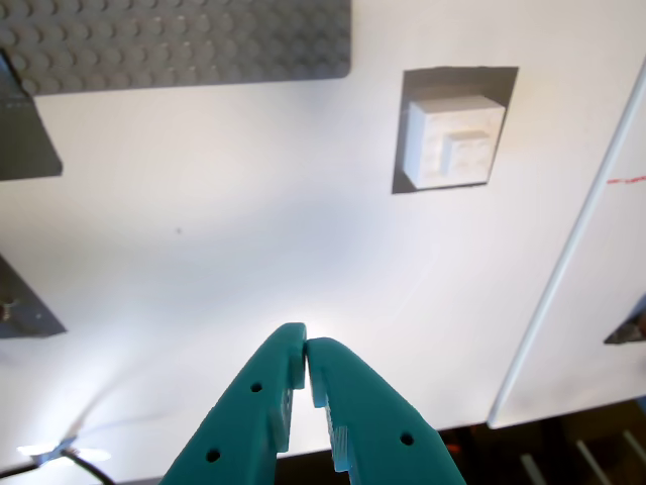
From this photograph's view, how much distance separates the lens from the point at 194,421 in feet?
0.90
